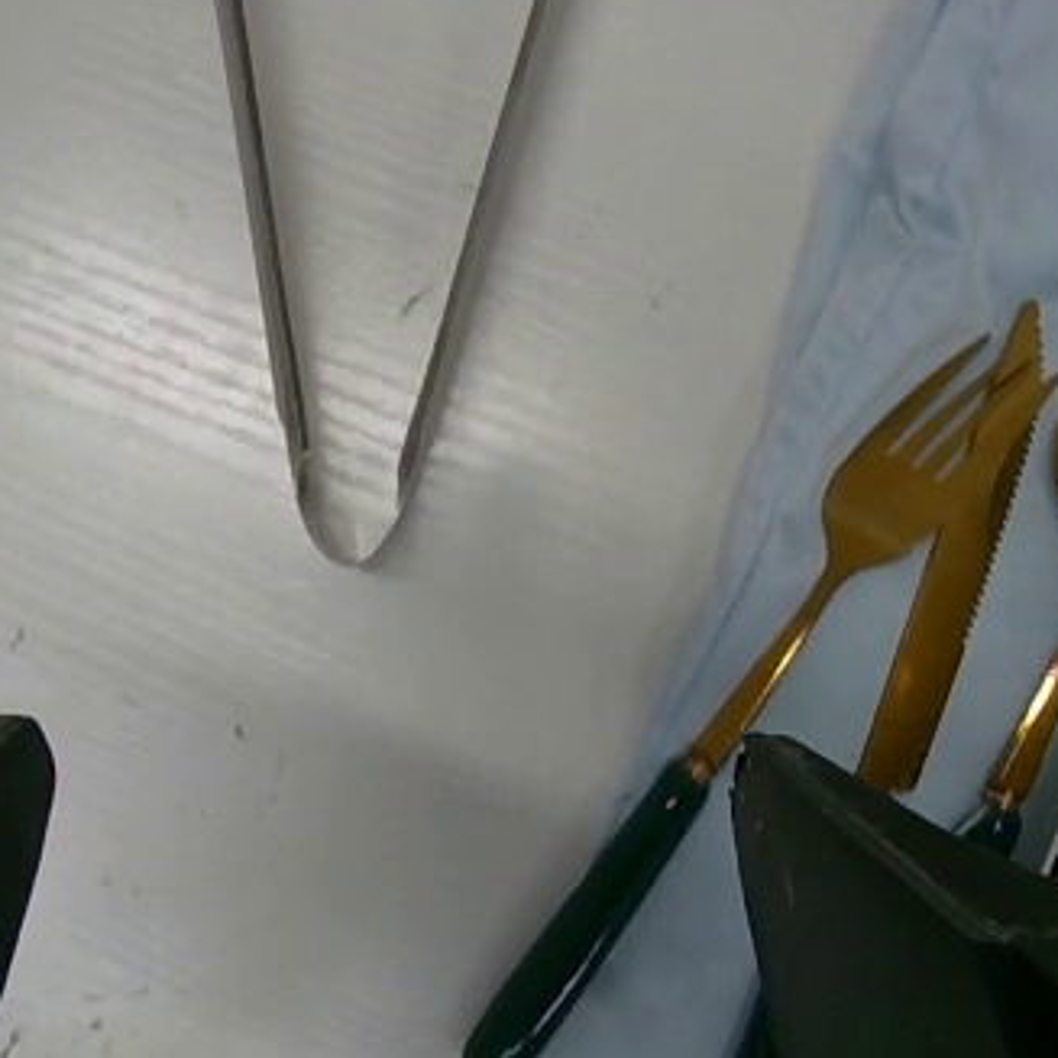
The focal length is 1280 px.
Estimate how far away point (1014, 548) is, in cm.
26.2
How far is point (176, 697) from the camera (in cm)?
27.3
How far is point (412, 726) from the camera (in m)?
0.27
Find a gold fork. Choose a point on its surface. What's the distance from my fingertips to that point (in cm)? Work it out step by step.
Where the fingertips would meet: at (381, 756), depth ≈ 14.9 cm
Gold fork: at (910, 470), depth ≈ 25.7 cm
Forward = object depth − fingertip depth = 25.7 − 14.9 = 10.8 cm
Right of the fingertips ≈ 10.3 cm
Down from the fingertips ≈ -4.6 cm
Total distance = √(forward² + right² + down²) = √(10.8² + 10.3² + (-4.6)²) = 15.6 cm
